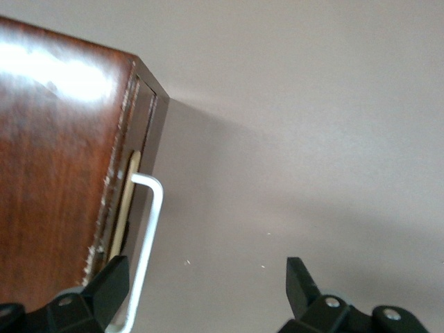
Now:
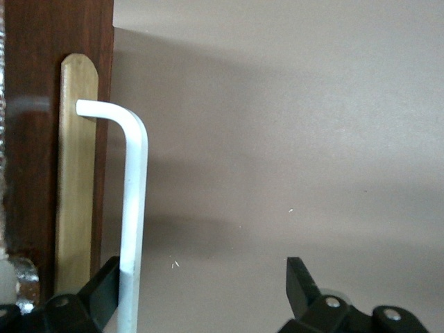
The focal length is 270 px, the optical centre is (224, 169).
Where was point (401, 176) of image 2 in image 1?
[337, 220]
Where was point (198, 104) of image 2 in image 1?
[220, 159]
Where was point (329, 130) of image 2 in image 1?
[300, 187]
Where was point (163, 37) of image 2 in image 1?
[203, 111]
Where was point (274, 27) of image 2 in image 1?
[276, 118]
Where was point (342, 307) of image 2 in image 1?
on the gripper
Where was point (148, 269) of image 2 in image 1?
[168, 265]
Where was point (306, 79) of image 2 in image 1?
[291, 154]
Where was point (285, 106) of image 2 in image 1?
[275, 168]
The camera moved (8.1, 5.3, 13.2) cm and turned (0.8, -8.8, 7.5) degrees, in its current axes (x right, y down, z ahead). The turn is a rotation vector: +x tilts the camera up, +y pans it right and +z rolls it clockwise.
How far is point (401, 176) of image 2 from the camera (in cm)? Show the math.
Match in image 1: (337, 220)
Lens distortion: small
Corrected for the turn = (337, 220) rotated by (-0.8, 8.8, -7.5) degrees = (396, 209)
Shift in y = 209 - 176 = 33 px
Pixels from centre = 209 - 169 = 40 px
Depth = (focal length * move down - pixels from centre * move ahead) / shift = (270 * 5.3 - 40 * 13.2) / 33 = (1431 - 528) / 33 = 903 / 33 = 27.4 cm
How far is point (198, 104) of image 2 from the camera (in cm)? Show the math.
Match in image 1: (220, 159)
Lens distortion: small
Corrected for the turn = (220, 159) rotated by (-0.8, 8.8, -7.5) degrees = (261, 161)
Shift in x = 261 - 198 = 63 px
Pixels from centre = 261 - 224 = 37 px
Depth = (focal length * move right - pixels from centre * move ahead) / shift = (270 * 8.1 - 37 * 13.2) / 63 = (2187 - 488.4) / 63 = 1698.6 / 63 = 27.0 cm
